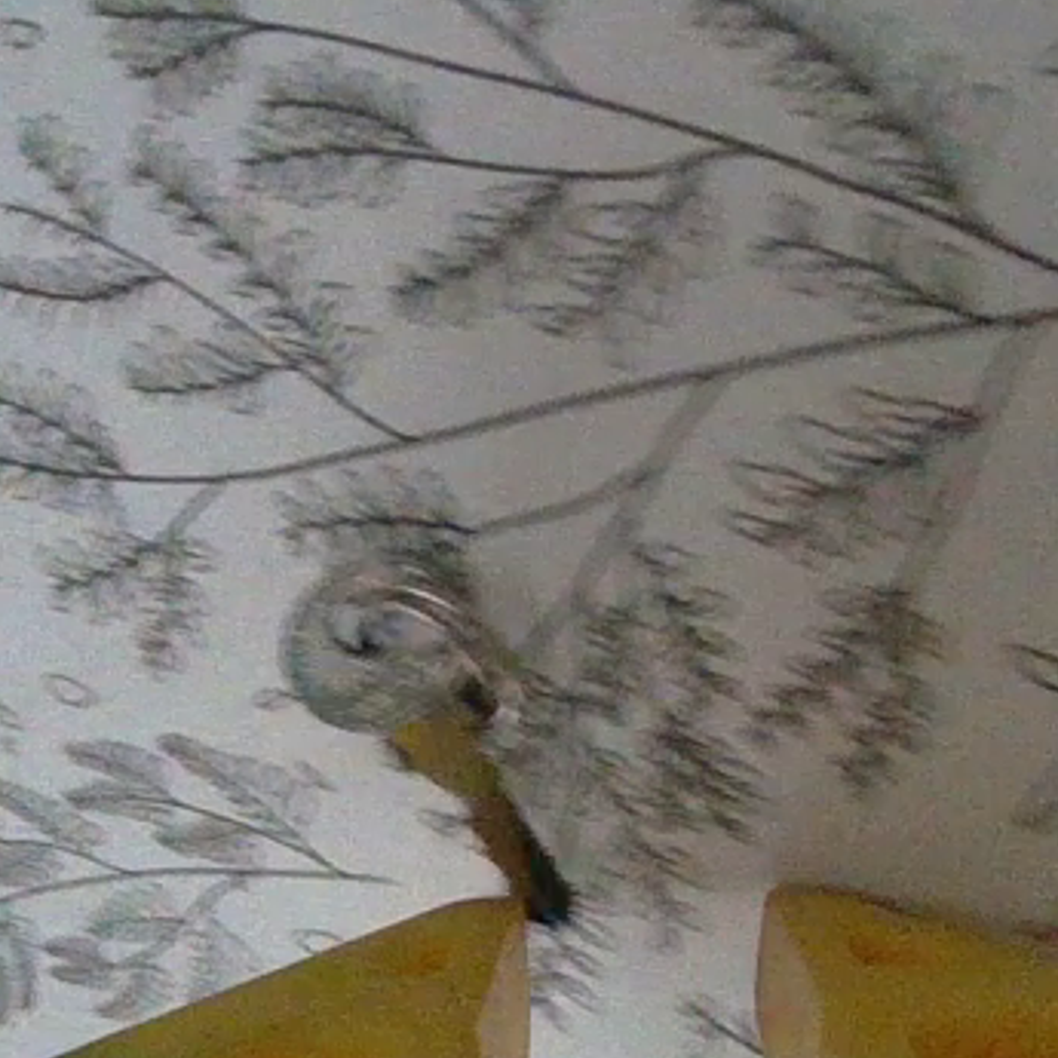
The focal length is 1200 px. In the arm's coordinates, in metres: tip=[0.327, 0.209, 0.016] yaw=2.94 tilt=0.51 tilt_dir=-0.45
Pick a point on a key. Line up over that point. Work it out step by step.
Key: pixel (415, 703)
Going straight down, the gripper lands at: (677, 925)
Offset right in the image: about -0.024 m
Offset up in the image: about 0.016 m
Image right, in the arm's axes = (cos(yaw), sin(yaw)) = (cos(2.94), sin(2.94)) = (-0.980, 0.200)
Image up, in the arm's axes = (-sin(yaw), cos(yaw)) = (-0.200, -0.980)
Move = offset right * image right + offset up * image up = -0.024 * (-0.980, 0.200) + 0.016 * (-0.200, -0.980) = (0.020, -0.020) m
Target = tip + move = (0.327, 0.209) + (0.020, -0.020) = (0.347, 0.189) m
Length of the move = sqrt(0.020^2 + (-0.020)^2) = 0.028 m
Lined up already (within 0.02 m)? 0.028 >= 0.02, so no
